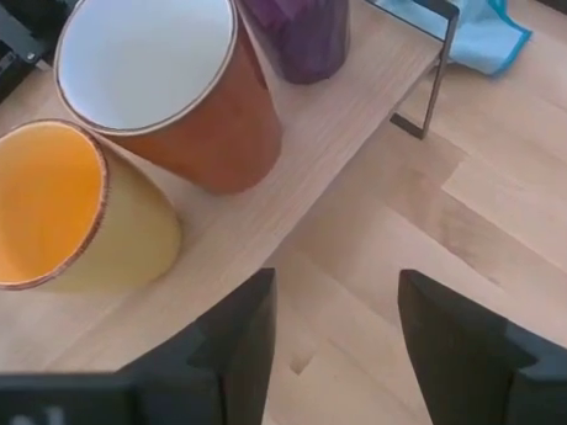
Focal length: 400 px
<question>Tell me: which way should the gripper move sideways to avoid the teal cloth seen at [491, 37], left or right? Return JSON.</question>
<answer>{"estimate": "left"}</answer>
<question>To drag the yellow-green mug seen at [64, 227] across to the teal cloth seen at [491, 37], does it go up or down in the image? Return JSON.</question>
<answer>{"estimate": "up"}</answer>
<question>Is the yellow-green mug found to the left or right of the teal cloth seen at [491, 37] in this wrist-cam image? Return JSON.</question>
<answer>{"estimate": "left"}</answer>
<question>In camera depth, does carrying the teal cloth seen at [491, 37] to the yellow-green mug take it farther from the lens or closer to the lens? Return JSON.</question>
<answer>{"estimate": "closer"}</answer>
